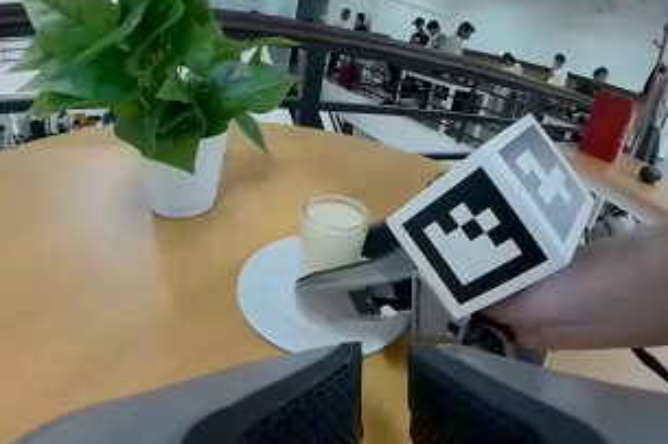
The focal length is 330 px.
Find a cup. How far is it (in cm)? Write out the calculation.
Position in the image: (334, 228)
Edges: (301, 236), (364, 236)
Apparent size = 364 - 301 = 63 px
Actual size ~ 4.9 cm
Distance = focal length * actual size / apparent size = 330 * 4.9 / 63 = 25.7 cm
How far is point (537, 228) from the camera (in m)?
0.131
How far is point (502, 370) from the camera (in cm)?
8.4
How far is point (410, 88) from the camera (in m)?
4.437
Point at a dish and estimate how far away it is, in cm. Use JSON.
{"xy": [261, 296], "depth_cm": 25.6}
